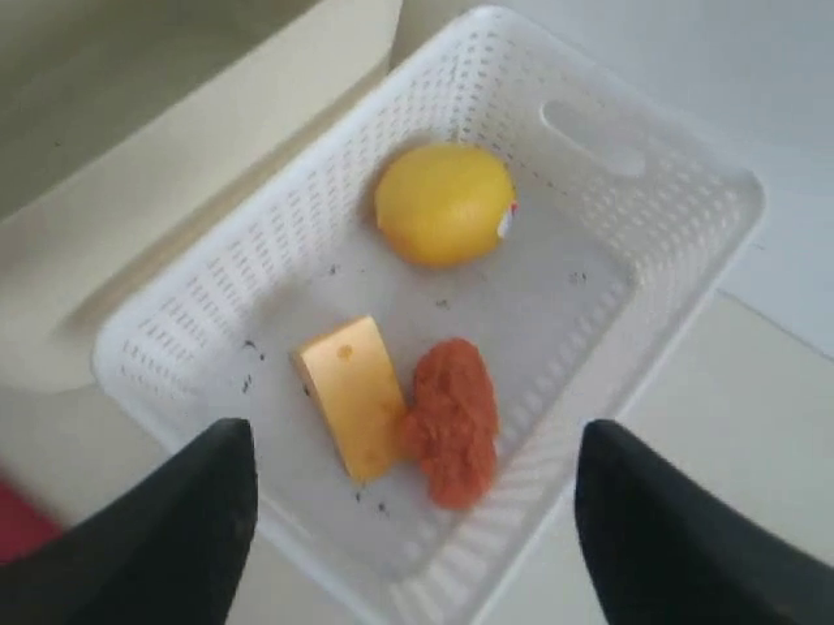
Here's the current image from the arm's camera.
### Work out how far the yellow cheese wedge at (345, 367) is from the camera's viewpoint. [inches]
10.0 in or so.

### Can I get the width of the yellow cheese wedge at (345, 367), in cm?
Best guess: 3.2 cm.

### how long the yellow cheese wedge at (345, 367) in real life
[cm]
6.2 cm or so.

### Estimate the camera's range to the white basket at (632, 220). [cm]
I'd estimate 29.9 cm.

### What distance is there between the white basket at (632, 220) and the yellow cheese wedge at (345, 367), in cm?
I'd say 15.0 cm.

